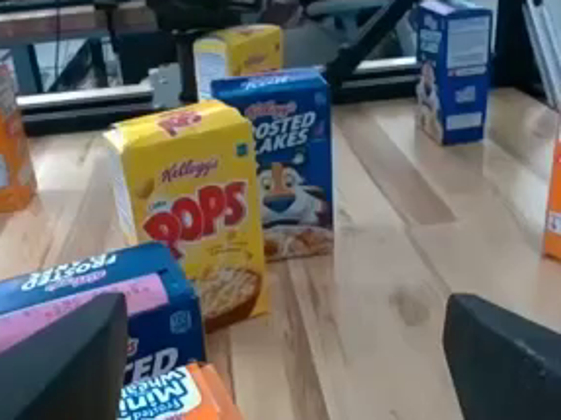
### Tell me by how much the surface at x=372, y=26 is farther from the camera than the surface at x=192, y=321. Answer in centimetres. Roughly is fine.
53 cm

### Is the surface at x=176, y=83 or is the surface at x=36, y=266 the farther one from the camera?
the surface at x=176, y=83

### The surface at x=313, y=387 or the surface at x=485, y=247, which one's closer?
the surface at x=313, y=387

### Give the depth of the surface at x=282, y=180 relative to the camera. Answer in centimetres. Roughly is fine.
42 cm

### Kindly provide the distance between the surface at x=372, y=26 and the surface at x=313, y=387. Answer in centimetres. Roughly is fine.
50 cm

